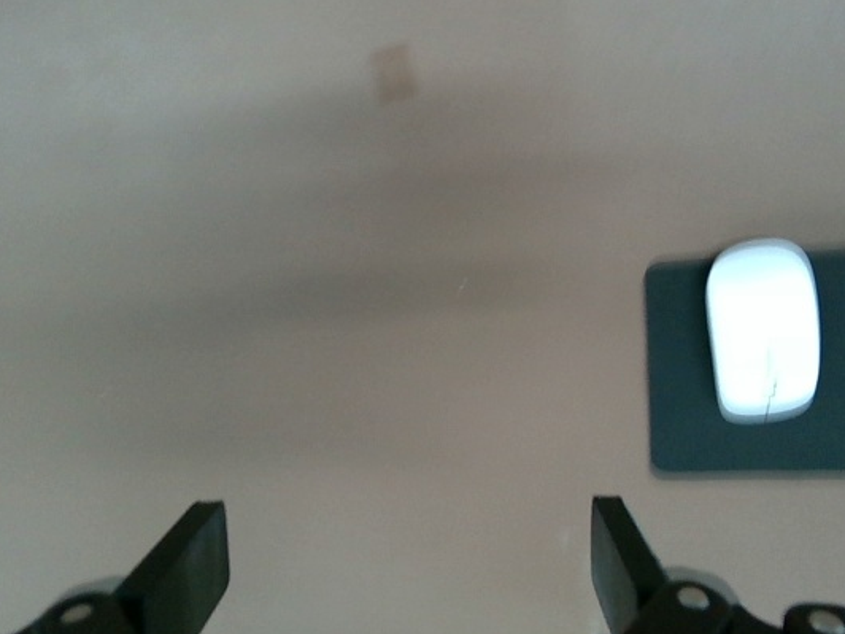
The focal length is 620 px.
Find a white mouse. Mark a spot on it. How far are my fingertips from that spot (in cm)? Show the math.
Where the fingertips would meet: pixel (412, 509), depth ≈ 16.4 cm
White mouse: pixel (761, 286), depth ≈ 35.6 cm
Ahead = object depth − fingertip depth = 35.6 − 16.4 = 19.2 cm
Right of the fingertips ≈ 19.1 cm
Down from the fingertips ≈ -5.7 cm
Total distance = √(ahead² + right² + down²) = √(19.2² + 19.1² + (-5.7)²) = 27.7 cm
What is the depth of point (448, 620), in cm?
52.0
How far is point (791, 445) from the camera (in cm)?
40.7
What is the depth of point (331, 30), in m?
0.354
